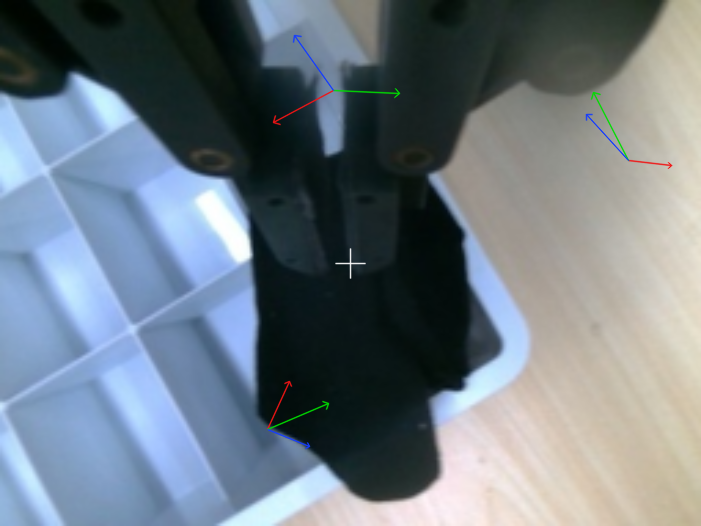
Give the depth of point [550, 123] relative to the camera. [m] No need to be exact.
Somewhere near 0.24 metres.
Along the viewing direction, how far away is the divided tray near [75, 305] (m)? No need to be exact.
Close to 0.25 metres.
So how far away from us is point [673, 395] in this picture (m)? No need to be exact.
About 0.22 metres from the camera.
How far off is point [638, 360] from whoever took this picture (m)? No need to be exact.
0.22 metres.
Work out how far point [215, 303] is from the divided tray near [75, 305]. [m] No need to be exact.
My estimate is 0.08 metres.
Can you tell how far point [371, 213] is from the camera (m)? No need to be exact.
Roughly 0.08 metres from the viewpoint.
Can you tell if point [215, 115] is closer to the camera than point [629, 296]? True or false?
True
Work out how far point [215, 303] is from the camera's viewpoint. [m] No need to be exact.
About 0.23 metres from the camera.
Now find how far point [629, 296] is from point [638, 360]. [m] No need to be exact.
approx 0.03 metres
